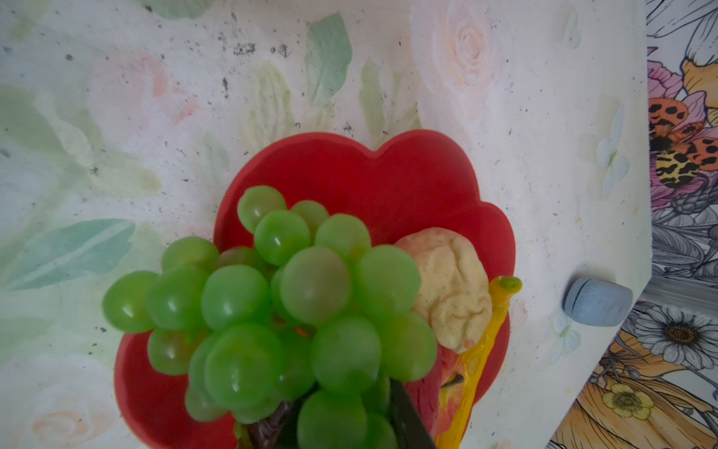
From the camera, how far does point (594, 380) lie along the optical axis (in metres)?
0.505

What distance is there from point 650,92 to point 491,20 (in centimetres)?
36.0

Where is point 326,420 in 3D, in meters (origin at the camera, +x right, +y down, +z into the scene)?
(-0.006, 0.044, 0.065)

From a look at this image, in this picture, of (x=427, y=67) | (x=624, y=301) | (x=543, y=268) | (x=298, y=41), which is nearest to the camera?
(x=298, y=41)

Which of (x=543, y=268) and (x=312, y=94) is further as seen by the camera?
(x=543, y=268)

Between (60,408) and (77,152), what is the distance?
0.402 ft

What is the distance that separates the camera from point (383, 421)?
71 millimetres

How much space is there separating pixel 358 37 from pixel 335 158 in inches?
3.76

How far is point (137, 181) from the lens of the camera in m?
0.128

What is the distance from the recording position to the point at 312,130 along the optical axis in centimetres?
16.2

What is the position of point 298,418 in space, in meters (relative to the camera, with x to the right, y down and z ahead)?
(-0.014, 0.045, 0.067)

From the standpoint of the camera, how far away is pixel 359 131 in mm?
177

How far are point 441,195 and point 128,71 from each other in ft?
0.598

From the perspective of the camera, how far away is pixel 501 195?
10.20 inches

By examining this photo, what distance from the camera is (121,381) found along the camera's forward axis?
0.096 metres

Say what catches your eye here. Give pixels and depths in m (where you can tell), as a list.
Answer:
- pale pear (451, 287): 0.147 m
- red flower-shaped plate (387, 182): 0.156 m
- yellow banana (477, 350)
- red fruit (442, 388)
- blue-grey oval block (599, 302): 0.335 m

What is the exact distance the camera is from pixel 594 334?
0.434 metres

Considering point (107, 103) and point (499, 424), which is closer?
point (107, 103)
